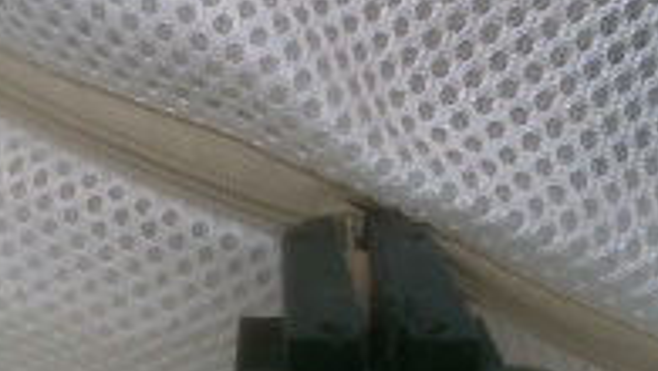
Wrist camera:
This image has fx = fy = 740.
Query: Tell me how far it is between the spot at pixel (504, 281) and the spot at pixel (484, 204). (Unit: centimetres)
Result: 1.4
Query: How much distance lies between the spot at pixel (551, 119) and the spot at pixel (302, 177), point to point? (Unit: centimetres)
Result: 3.4
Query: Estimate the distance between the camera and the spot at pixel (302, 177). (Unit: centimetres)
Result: 10.2
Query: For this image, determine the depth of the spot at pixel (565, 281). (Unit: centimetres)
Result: 10.3
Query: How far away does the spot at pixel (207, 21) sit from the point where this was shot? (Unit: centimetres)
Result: 11.3
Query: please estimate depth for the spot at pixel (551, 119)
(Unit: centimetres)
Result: 9.9
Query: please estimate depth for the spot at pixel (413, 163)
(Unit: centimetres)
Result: 9.9
